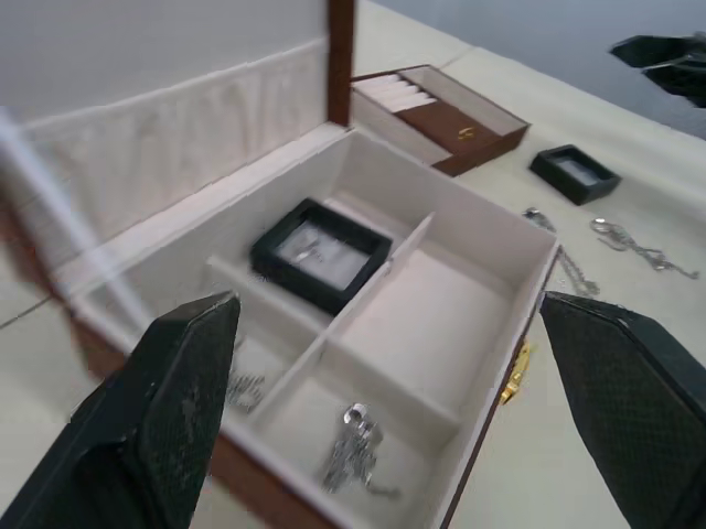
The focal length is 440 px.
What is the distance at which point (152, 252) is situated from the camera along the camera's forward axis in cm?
19.8

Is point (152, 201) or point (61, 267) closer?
point (61, 267)

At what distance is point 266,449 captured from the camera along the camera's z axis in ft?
0.49

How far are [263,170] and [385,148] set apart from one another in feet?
0.31

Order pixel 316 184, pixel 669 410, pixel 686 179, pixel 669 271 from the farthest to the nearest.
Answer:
pixel 686 179 → pixel 669 271 → pixel 316 184 → pixel 669 410

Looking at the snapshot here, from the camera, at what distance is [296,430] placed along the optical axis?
20.6 centimetres

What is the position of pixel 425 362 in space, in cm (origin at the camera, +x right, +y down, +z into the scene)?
(4.2, 5.8, 25.2)

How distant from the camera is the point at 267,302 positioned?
22.4 centimetres

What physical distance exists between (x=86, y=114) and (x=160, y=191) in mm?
52

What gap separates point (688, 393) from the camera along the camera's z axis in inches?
2.37

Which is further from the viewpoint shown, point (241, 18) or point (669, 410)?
point (241, 18)

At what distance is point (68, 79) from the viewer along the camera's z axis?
0.16m

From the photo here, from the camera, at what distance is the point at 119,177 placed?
193 millimetres

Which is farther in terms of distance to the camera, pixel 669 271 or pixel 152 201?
pixel 669 271

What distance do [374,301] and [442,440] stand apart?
0.10 meters

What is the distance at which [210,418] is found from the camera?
0.267ft

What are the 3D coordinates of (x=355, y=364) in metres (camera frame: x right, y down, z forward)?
(0.001, 0.050, 0.212)

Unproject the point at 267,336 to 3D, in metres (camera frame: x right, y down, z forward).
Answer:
(-0.047, 0.040, 0.237)

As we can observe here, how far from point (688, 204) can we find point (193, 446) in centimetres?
59.0

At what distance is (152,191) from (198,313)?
0.15 metres

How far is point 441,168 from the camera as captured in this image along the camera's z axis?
1.253ft

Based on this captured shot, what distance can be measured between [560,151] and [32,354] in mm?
492

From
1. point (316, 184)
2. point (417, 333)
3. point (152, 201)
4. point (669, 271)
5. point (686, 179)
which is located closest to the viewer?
point (152, 201)
